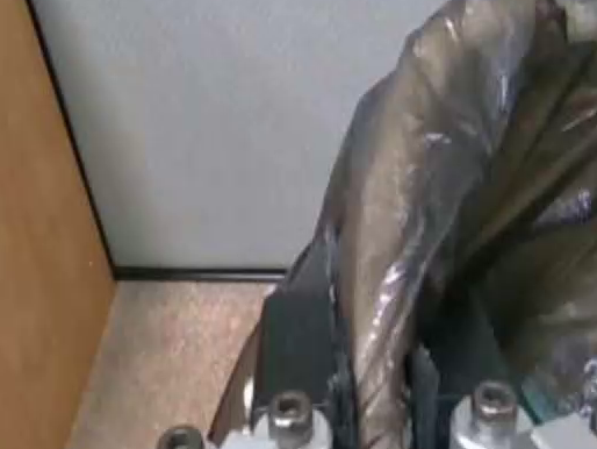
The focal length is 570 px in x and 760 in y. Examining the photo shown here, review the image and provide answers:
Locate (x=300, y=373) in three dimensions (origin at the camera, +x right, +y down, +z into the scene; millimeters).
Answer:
(0, 22, 108)

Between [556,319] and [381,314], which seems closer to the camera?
[381,314]

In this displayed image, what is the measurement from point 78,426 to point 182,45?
0.31 metres

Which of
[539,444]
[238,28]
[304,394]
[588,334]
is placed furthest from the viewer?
[238,28]

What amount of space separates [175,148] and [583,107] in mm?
485

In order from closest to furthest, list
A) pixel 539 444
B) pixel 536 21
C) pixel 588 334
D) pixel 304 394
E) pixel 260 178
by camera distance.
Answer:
pixel 539 444
pixel 304 394
pixel 536 21
pixel 588 334
pixel 260 178

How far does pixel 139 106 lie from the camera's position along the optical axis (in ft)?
1.84

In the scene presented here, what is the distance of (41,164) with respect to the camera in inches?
21.22

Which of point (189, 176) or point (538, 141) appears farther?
point (189, 176)

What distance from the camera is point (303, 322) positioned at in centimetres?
12.1

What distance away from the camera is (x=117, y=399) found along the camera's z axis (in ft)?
1.98

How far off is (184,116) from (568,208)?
0.45 m

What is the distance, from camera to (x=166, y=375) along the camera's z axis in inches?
24.30

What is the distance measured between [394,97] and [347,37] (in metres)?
0.38

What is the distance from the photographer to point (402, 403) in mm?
110

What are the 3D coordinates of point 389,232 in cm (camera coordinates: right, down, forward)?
(1.9, 0.1, 11.8)

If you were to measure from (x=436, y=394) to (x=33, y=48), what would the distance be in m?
0.52

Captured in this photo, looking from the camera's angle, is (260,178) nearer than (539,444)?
No

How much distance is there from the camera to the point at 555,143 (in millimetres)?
148

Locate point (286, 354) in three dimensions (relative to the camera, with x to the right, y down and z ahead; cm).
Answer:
(-0.2, 2.0, 11.4)

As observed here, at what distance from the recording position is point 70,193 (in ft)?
1.95

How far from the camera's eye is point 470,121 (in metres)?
0.13

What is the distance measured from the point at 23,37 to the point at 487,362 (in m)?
0.51
